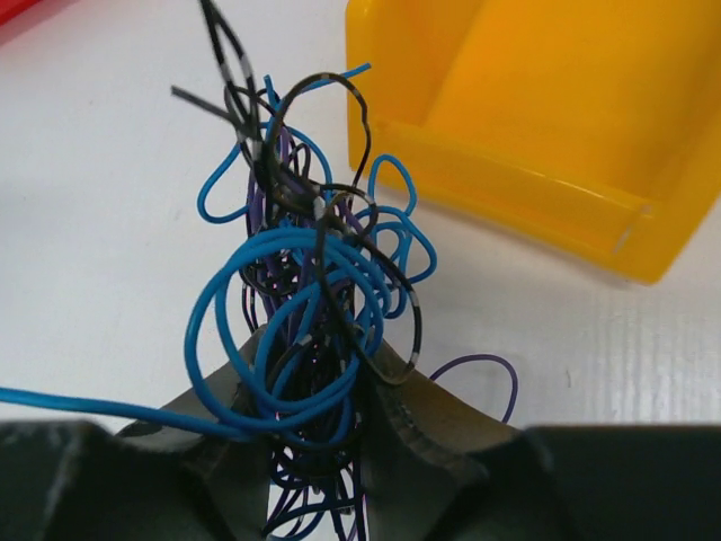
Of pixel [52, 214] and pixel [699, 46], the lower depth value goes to pixel [699, 46].
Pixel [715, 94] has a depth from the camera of 155 millimeters.
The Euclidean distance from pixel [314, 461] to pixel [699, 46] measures 211 millimeters.
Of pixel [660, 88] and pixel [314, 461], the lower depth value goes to pixel [314, 461].
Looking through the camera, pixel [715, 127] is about 131 millimeters away.
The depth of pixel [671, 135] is 196 millimeters.
